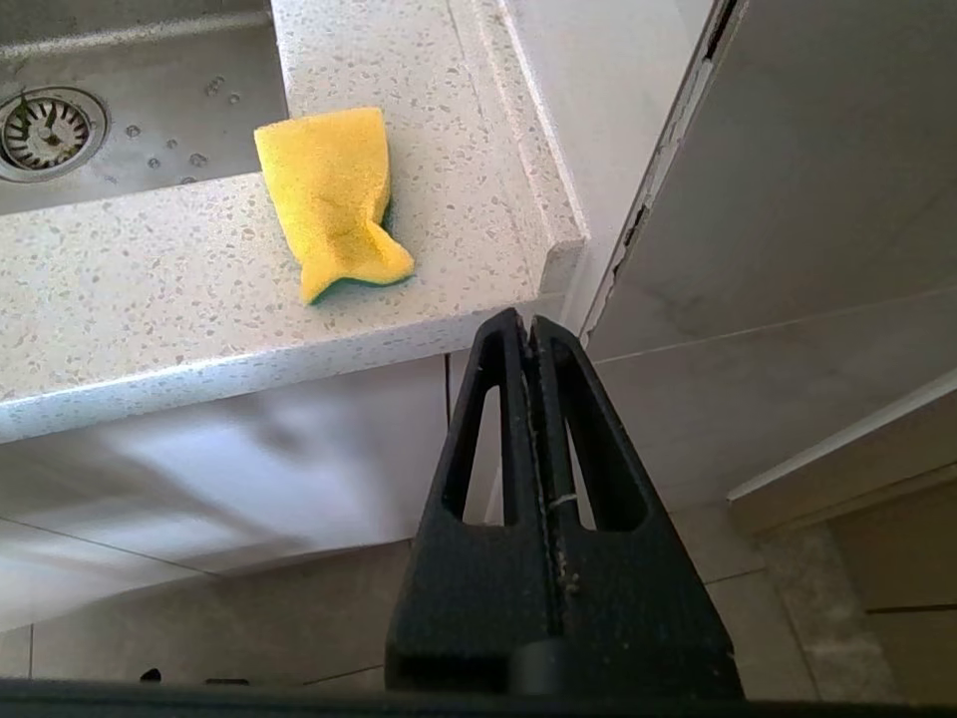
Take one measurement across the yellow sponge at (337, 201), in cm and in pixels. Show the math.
Physical size ≈ 4.8 cm
Endpoints: (278, 216), (388, 189)
Apparent size = sqrt((388 - 278)^2 + (216 - 189)^2) = 113 px
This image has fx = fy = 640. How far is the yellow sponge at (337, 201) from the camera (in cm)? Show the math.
Distance = focal length * physical size / apparent size = 640 * 4.8 / 113 = 27.2 cm
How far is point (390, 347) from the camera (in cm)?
27.6
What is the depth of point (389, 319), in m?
0.265
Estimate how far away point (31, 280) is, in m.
0.275
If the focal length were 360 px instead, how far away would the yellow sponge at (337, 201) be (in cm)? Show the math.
Distance = focal length * physical size / apparent size = 360 * 4.8 / 113 = 15.3 cm
